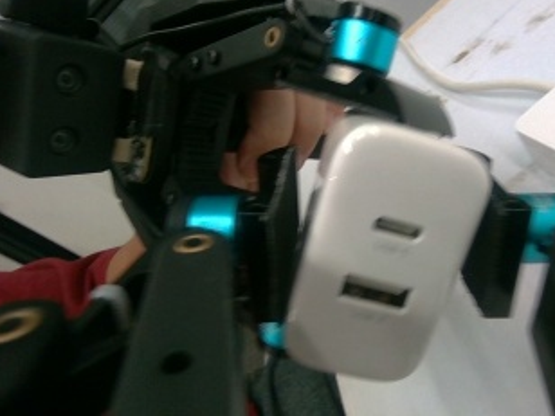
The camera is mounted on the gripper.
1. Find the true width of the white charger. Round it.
~0.03 meters
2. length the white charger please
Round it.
~0.06 meters
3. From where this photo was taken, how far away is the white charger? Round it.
~0.08 meters
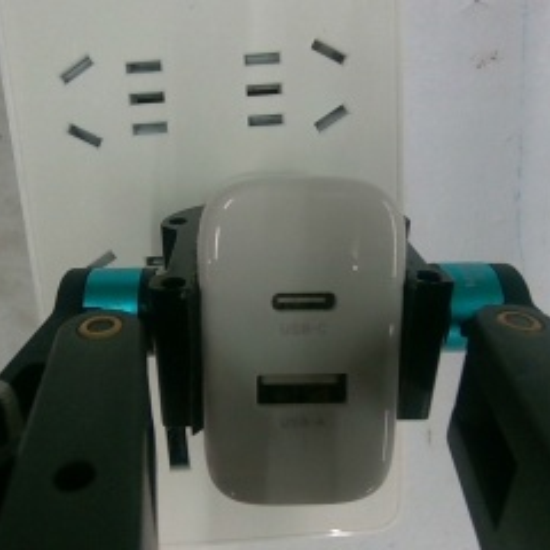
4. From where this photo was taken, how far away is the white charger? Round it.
~0.08 meters
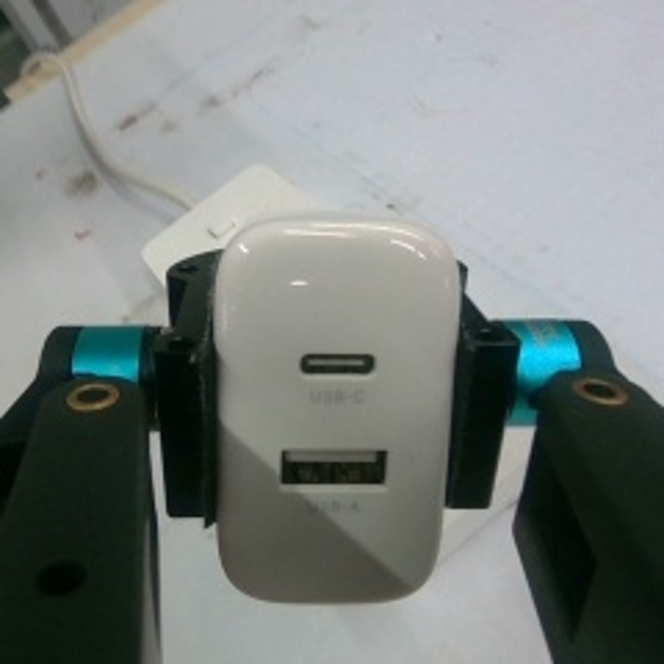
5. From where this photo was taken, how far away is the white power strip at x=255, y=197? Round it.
~0.32 meters
